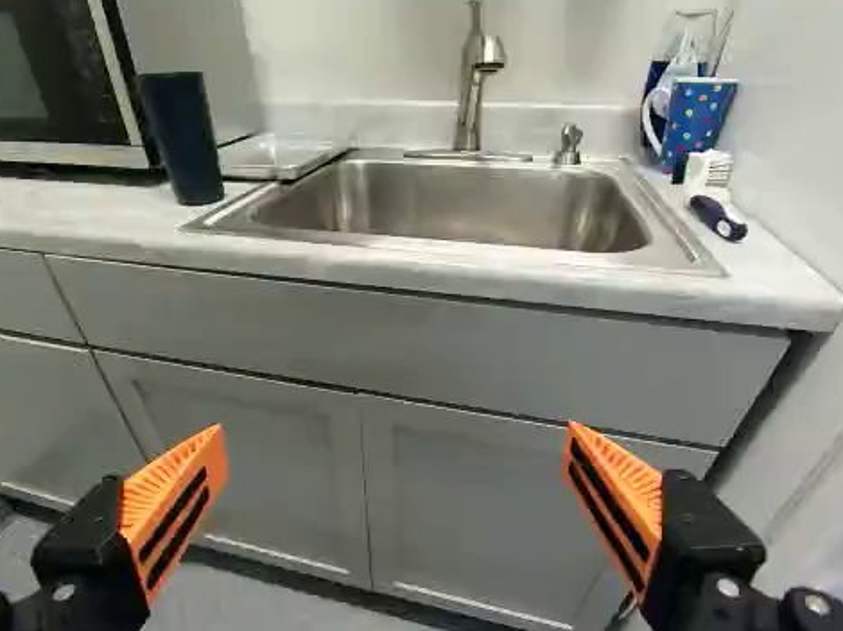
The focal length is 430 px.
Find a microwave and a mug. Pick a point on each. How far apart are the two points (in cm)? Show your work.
Microwave: pixel (18, 52), depth ≈ 63.5 cm
Mug: pixel (700, 103), depth ≈ 66.4 cm
Offset across the image ≈ 105.4 cm
Depth offset = 66.4 - 63.5 = 2.9 cm
Distance = √(offset across the image² + depth offset²) = √(105.4² + 2.9²) = 105.4 cm
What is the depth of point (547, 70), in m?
0.843
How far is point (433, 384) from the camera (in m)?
0.551
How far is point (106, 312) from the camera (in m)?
0.621
